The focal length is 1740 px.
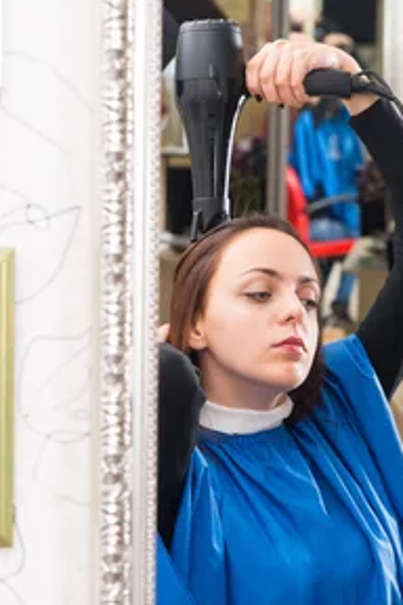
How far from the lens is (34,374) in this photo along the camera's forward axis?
4.55 ft

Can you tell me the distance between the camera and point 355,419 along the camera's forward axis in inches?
55.7

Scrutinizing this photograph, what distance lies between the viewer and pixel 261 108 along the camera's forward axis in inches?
55.5

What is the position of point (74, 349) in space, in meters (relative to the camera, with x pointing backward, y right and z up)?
(-1.38, -0.10, -0.04)

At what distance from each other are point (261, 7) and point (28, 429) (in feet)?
1.29

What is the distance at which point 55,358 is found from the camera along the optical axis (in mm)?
1382

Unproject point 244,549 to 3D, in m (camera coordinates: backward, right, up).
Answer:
(-1.35, 0.03, -0.19)

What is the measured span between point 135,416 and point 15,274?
0.15 m

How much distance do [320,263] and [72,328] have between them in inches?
9.4

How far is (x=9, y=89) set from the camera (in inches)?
53.6

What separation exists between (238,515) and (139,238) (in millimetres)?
231

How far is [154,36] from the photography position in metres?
1.33

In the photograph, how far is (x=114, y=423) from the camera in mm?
1362

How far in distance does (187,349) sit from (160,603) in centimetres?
20

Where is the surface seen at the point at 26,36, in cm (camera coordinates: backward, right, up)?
(-136, -14, 21)

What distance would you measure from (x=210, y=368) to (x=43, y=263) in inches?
6.2

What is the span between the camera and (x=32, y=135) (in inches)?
53.7

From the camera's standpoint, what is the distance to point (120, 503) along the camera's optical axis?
54.1 inches
